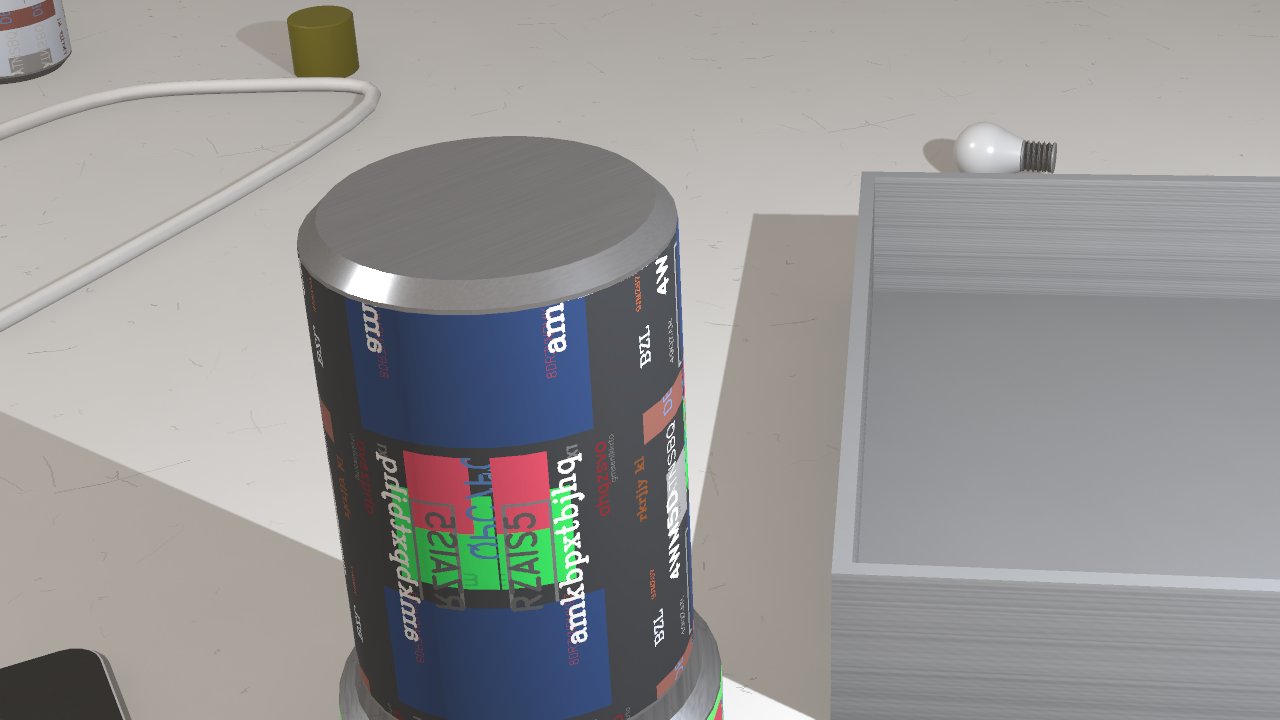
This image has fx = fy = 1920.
Depth to the bulb at (1000, 151), please.
[A] 702 mm
[B] 2019 mm
[C] 1191 mm
[D] 3425 mm
[A] 702 mm
Under 400 mm from the camera, the cylinder at (323, 42)?
[A] No
[B] Yes
[A] No
Now determine: the spot at pixel (975, 234) or the can at (506, 427), which is farther from the camera?
[A] the can at (506, 427)
[B] the spot at pixel (975, 234)
[B] the spot at pixel (975, 234)
If I drew a straight line from the spot at pixel (975, 234) to the cylinder at (323, 42), how long would it be?
[A] 172 mm
[B] 336 mm
[B] 336 mm
I wonder if the spot at pixel (644, 267) is further away from the camera than the spot at pixel (1109, 569).
[A] No
[B] Yes
[A] No
I want to know how far the spot at pixel (729, 670) is from the camera.
[A] 880 mm
[B] 473 mm
[C] 1637 mm
[B] 473 mm
I'd like the distance from the camera to the spot at pixel (689, 685).
[A] 414 mm
[B] 88 mm
[C] 191 mm
[A] 414 mm
What is the Euclidean distance between the can at (506, 427) and the spot at pixel (644, 267)?
[A] 20 mm
[B] 39 mm
[B] 39 mm
